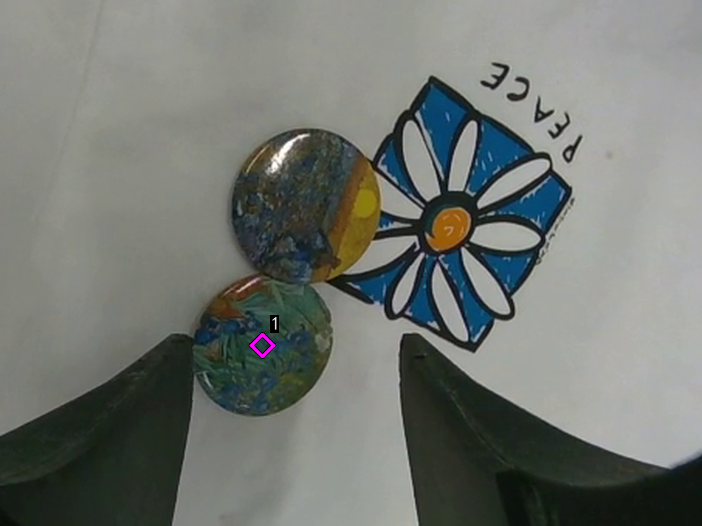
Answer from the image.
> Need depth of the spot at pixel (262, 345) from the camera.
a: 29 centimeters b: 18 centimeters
b
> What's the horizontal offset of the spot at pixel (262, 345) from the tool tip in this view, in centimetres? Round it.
left: 1 centimeter
